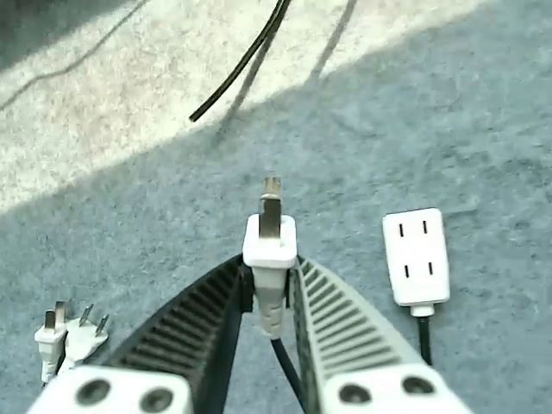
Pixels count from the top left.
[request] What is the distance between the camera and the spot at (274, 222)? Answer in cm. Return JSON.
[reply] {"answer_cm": 12.0}
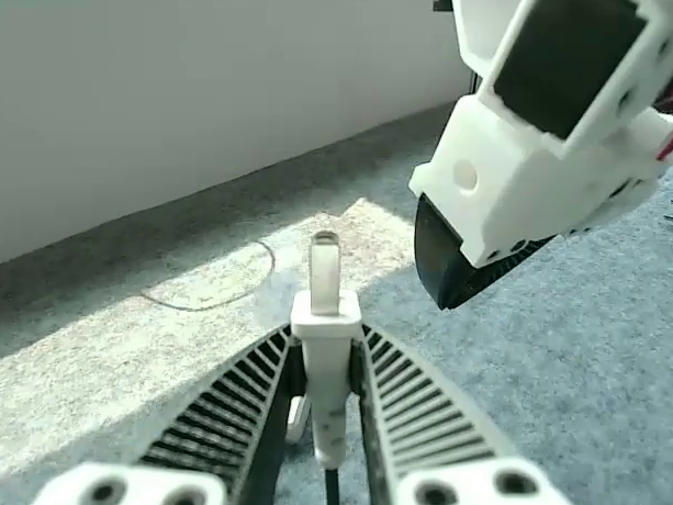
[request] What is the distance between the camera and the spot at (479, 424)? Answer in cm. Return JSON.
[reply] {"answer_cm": 8.6}
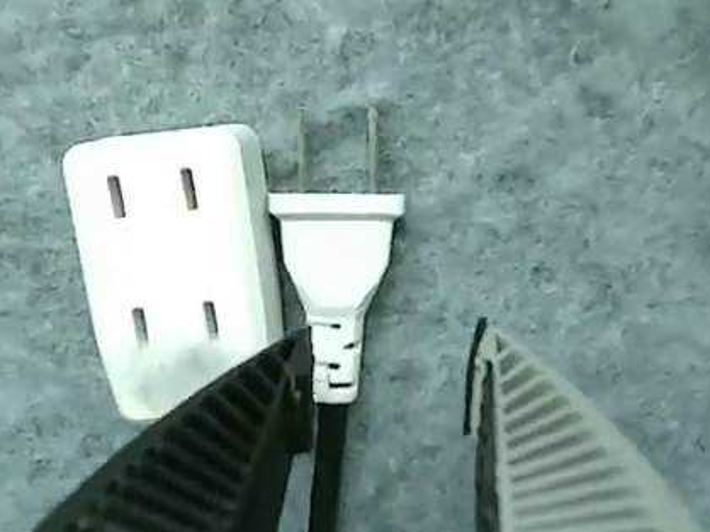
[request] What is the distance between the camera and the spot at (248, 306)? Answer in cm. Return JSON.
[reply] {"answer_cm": 12.8}
